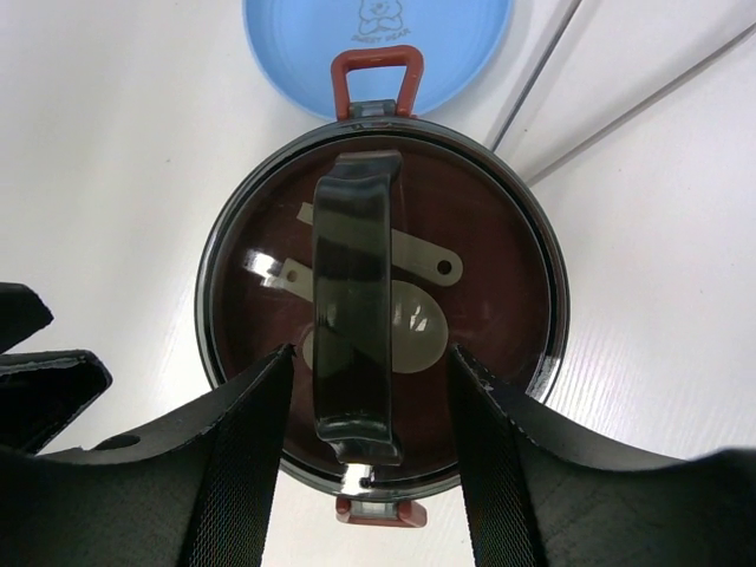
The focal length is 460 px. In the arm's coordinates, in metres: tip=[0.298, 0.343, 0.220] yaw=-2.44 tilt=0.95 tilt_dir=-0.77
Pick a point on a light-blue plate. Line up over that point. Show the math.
Light-blue plate: pixel (298, 36)
Where the gripper would land: (366, 350)
Gap right in the image ≈ -0.085 m
Gap up in the image ≈ 0.233 m
Image right, in the arm's axes = (cos(yaw), sin(yaw)) = (cos(-2.44), sin(-2.44)) = (-0.764, -0.645)
Image up, in the arm's axes = (-sin(yaw), cos(yaw)) = (0.645, -0.764)
Move = gap right × image right + gap up × image up = -0.085 × (-0.764, -0.645) + 0.233 × (0.645, -0.764) = (0.215, -0.123) m
New position = tip + move = (0.298, 0.343) + (0.215, -0.123) = (0.513, 0.220) m
Length of the move = √(0.215² + (-0.123)²) = 0.248 m
Already lined up (within 0.02 m)? 0.248 ≥ 0.02, so no
